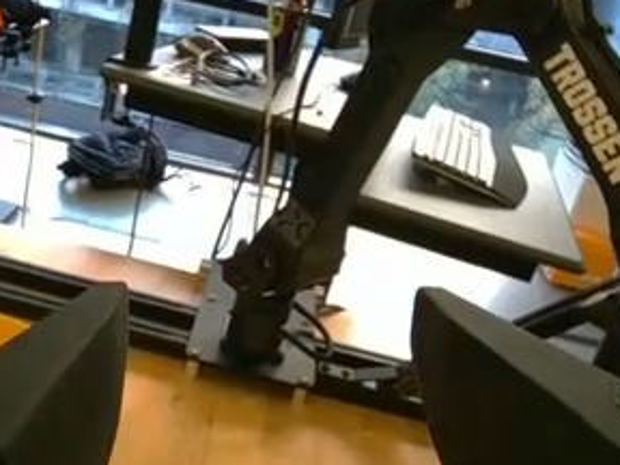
The distance between the lens and pixel [420, 164] is 4.0 feet.
Seen from the camera, pixel [11, 194] lies at a depth of 9.3 feet.
Pixel [188, 16] is at a depth of 10.6 feet.
The camera is separated from pixel [502, 82] by 11.6 feet.
Between pixel [54, 431] and pixel [530, 93], the one closer to the camera is pixel [54, 431].
In camera coordinates, pixel [444, 423] has a depth of 0.3 feet.
